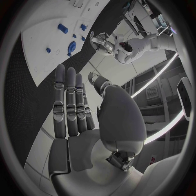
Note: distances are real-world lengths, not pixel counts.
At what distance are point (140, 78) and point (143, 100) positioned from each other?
5.058ft

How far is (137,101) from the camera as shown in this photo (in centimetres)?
249.7

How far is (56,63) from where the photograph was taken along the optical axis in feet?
0.748

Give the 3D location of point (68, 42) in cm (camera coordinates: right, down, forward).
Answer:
(-14.1, -22.9, 20.5)

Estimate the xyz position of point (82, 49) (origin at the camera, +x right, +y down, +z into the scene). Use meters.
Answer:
(-0.129, -0.375, 0.451)

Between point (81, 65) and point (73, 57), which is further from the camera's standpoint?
point (81, 65)

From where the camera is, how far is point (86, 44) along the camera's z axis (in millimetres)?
427

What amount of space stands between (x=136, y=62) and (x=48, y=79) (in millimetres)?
1824

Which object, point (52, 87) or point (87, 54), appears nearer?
point (52, 87)

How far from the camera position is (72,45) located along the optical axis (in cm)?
23.4

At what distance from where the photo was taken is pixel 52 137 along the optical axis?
100.7 centimetres

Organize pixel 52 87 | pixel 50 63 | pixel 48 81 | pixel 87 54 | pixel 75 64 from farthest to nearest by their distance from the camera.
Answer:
1. pixel 87 54
2. pixel 75 64
3. pixel 52 87
4. pixel 48 81
5. pixel 50 63

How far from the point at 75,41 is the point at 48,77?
230mm

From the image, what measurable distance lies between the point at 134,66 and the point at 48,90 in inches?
72.48

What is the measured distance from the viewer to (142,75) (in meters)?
2.906

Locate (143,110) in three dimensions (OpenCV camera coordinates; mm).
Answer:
(2201, 448, 1997)

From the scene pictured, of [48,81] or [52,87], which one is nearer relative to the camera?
[48,81]

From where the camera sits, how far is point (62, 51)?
21.3 centimetres

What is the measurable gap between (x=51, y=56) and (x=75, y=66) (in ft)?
1.480

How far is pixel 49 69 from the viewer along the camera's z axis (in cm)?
20.4

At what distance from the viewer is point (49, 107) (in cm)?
50.2

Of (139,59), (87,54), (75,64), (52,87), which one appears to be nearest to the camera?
(52,87)

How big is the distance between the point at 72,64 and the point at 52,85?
0.833ft
